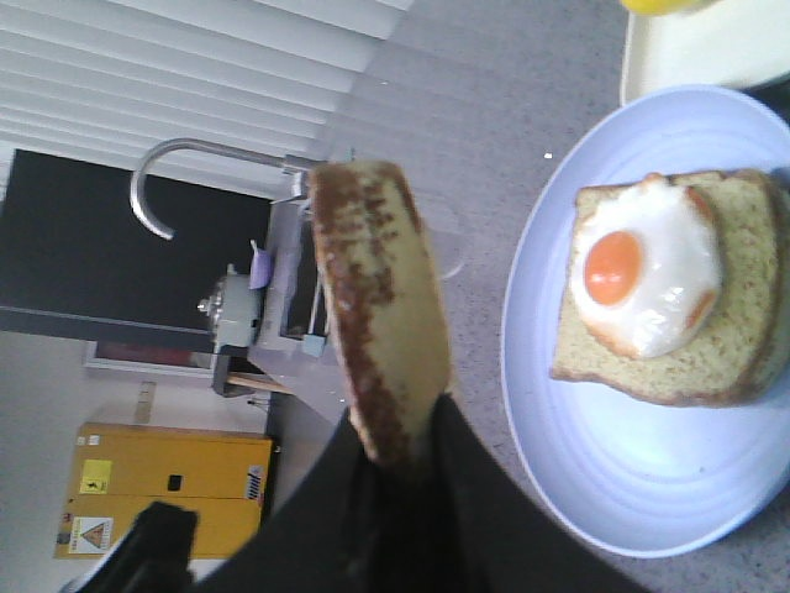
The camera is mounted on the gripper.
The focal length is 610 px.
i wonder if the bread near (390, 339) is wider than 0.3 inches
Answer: yes
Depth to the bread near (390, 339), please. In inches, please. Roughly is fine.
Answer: 3 inches
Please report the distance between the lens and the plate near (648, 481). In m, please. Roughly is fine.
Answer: 0.30 metres
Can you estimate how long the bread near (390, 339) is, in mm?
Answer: 49 millimetres
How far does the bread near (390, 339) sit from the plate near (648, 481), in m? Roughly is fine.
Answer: 0.26 metres
